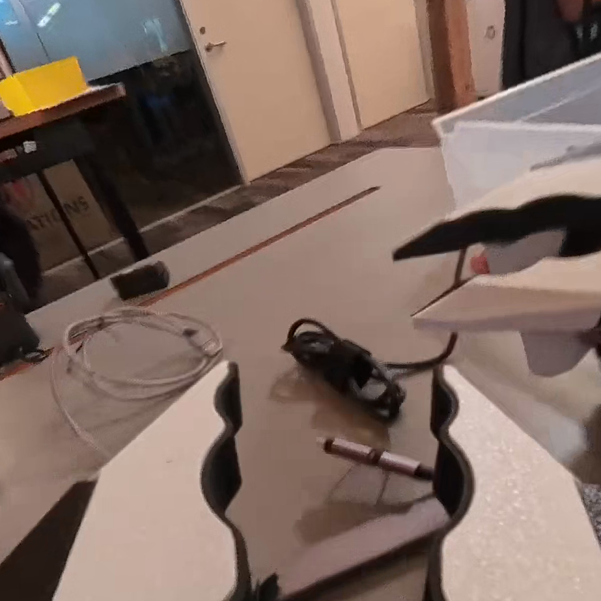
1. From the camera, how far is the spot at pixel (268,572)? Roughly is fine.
about 0.22 meters
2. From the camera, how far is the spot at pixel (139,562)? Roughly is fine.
about 0.07 meters
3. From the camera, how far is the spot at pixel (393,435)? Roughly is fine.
about 0.29 meters
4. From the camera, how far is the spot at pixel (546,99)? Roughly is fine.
about 0.51 meters
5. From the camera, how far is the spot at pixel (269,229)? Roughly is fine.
about 0.72 meters
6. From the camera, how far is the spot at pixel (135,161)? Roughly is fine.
about 4.09 meters
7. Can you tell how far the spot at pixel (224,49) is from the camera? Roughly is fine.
about 4.29 meters
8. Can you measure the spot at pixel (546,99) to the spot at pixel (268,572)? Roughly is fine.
about 0.48 meters
